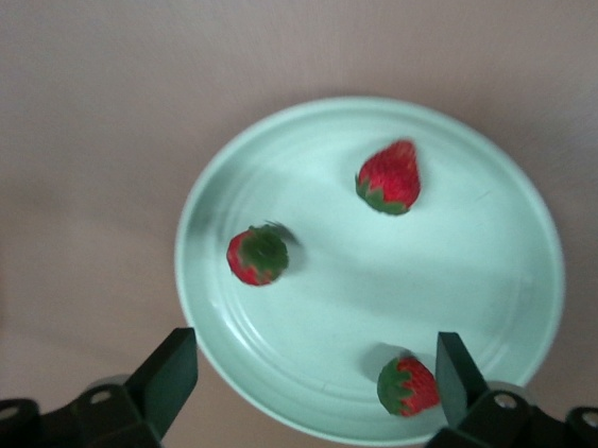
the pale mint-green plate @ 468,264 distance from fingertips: 101 mm.
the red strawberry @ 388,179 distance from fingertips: 83 mm.
